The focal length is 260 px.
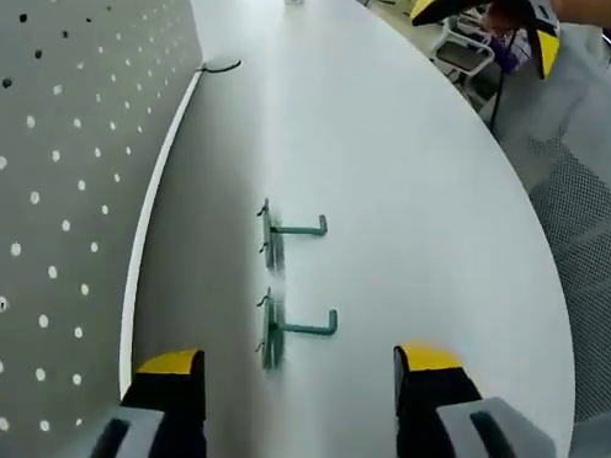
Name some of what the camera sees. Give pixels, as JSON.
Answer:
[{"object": "black cable", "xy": [222, 70]}, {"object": "white perforated pegboard", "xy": [17, 175]}]

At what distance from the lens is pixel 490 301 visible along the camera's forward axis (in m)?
0.147

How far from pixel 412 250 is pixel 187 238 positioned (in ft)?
0.515

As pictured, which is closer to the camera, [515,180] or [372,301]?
[372,301]

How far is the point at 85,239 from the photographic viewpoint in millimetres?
107

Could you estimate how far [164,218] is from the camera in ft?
0.593

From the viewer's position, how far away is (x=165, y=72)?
0.647ft

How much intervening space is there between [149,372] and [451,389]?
111mm

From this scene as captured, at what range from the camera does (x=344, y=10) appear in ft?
1.554

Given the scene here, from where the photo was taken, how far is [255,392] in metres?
0.125

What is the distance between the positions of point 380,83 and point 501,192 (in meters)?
0.189

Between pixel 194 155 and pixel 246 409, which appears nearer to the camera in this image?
pixel 246 409

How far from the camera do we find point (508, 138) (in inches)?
9.37

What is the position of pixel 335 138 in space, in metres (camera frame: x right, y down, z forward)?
(0.027, -0.080, 0.220)

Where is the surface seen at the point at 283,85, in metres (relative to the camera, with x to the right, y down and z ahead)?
(-0.024, -0.165, 0.267)

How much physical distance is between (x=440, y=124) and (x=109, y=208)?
0.305 metres

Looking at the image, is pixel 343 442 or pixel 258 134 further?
pixel 258 134

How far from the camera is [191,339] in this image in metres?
0.139
